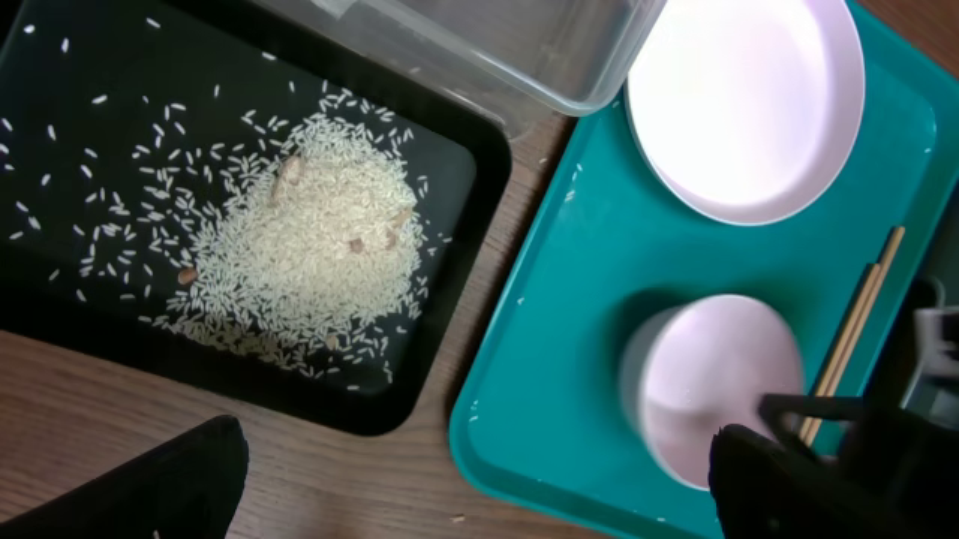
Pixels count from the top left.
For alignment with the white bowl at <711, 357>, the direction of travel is right.
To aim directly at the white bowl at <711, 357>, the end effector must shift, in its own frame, down.
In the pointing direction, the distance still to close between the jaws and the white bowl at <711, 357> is 198 mm.
